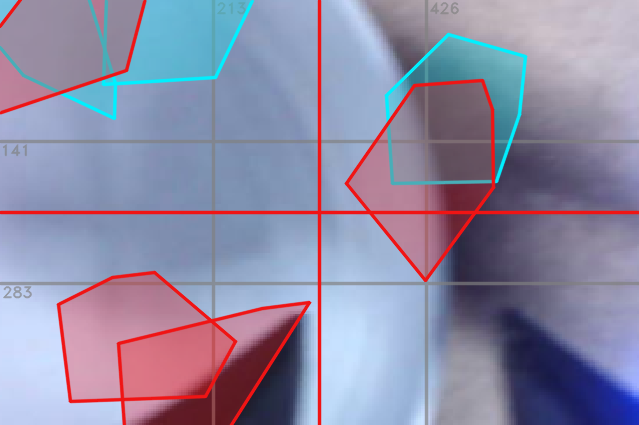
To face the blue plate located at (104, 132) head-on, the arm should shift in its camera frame up.
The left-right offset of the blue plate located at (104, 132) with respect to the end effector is 72 millimetres left.
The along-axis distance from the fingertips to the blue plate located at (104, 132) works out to 55 millimetres.
